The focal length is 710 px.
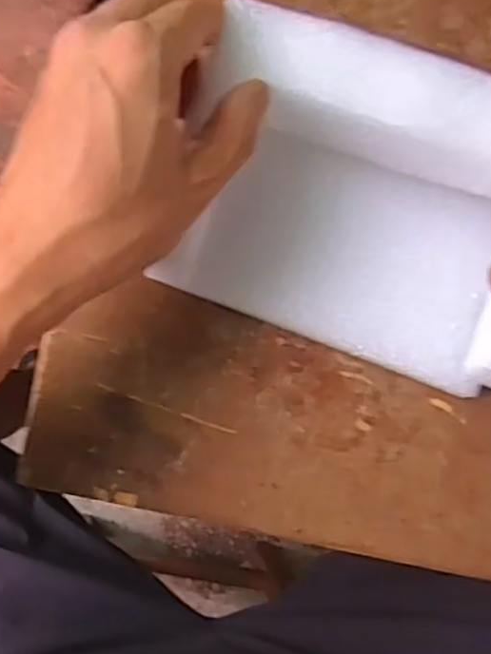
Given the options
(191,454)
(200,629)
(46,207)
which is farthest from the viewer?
(200,629)

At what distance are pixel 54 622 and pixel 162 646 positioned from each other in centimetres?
7.7

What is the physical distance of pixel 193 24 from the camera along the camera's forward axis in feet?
0.953

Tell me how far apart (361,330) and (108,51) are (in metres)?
0.176

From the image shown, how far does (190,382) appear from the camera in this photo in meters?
0.362

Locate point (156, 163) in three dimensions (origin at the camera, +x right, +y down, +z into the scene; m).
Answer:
(-0.033, -0.057, 0.272)

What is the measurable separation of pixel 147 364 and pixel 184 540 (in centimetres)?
84.5

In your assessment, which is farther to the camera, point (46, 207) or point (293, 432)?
point (293, 432)

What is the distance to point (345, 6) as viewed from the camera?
0.400 m

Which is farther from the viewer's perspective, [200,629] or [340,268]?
[200,629]

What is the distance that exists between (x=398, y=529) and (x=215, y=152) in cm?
20.7

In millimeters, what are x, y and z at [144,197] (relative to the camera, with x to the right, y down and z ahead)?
(-38, -45, 272)

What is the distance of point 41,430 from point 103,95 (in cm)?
15.8

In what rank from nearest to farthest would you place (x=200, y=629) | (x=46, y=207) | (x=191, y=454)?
(x=46, y=207) → (x=191, y=454) → (x=200, y=629)

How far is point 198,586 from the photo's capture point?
3.667 feet

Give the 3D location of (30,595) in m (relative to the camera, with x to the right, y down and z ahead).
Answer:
(-0.145, 0.181, 0.447)

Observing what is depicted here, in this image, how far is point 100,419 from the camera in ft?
1.141

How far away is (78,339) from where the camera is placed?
354 mm

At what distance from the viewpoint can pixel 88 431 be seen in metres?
0.345

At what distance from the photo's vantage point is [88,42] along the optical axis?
0.267 meters

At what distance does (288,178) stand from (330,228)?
0.031 m

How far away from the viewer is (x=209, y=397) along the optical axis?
36.3cm

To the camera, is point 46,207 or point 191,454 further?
point 191,454
